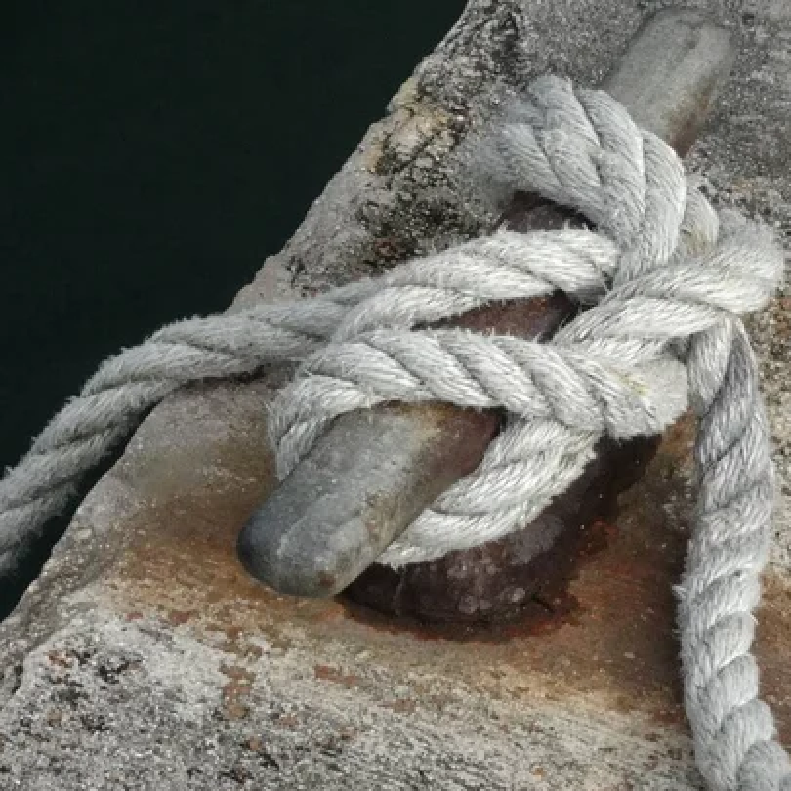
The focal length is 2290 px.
distance camera the rope knot at pixel 567,374
I need it in m. Just the number.
1.168
distance camera the rusty metal cleat at pixel 450,438
I need it in m. Just the number.
1.153
How wide must the gripper open to fit around the rusty metal cleat at pixel 450,438 in m? Just the number.
0.146
